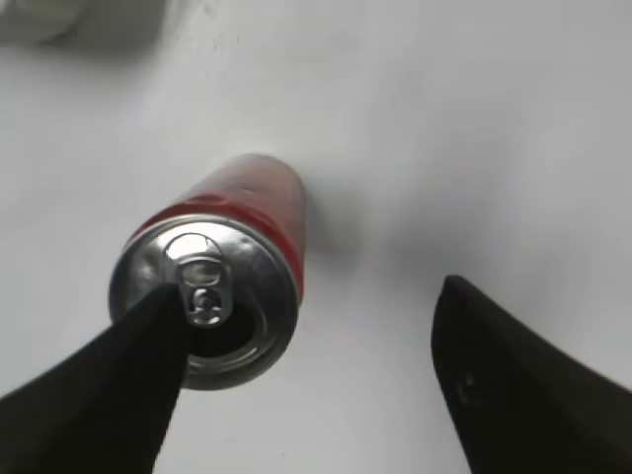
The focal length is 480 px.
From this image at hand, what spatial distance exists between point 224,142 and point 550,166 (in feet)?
0.59

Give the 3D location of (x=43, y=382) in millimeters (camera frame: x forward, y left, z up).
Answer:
(76, 43, -26)

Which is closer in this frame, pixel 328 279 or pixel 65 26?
pixel 65 26

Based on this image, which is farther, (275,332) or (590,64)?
(590,64)

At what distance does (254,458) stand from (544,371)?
27.7 centimetres

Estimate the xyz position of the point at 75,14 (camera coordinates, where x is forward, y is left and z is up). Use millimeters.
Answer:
(226, 112, 95)

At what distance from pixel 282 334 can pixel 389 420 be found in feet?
0.64

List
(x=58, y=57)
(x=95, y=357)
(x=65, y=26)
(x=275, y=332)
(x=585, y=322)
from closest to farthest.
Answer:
(x=95, y=357) → (x=275, y=332) → (x=65, y=26) → (x=58, y=57) → (x=585, y=322)

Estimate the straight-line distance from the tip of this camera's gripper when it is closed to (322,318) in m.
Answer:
0.17

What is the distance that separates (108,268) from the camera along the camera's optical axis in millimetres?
278

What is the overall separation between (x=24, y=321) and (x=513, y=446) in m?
0.29

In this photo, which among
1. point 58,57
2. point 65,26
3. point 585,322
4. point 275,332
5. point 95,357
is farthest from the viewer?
point 585,322

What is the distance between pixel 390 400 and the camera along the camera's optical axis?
0.999 ft

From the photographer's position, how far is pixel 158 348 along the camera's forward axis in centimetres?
9.8

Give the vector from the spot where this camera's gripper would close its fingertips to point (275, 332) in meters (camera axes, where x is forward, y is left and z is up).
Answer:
(0.024, 0.012, -0.008)

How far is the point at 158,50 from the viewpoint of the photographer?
0.811 ft

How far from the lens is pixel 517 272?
0.29m

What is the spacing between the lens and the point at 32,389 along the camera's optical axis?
0.07 meters

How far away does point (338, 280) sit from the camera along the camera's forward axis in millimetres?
284

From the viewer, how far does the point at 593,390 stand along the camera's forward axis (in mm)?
74

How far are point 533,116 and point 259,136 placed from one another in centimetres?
14.8

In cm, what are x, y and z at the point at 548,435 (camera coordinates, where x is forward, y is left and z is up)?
(7.1, -3.4, -3.2)

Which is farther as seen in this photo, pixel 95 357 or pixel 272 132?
pixel 272 132

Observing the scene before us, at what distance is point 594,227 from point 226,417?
0.25m

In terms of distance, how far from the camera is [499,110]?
0.854 feet

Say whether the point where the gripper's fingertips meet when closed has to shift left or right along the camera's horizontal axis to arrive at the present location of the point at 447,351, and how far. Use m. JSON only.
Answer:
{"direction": "right", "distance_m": 0.031}

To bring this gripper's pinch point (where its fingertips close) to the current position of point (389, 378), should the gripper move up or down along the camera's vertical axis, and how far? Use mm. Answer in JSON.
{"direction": "down", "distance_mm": 73}
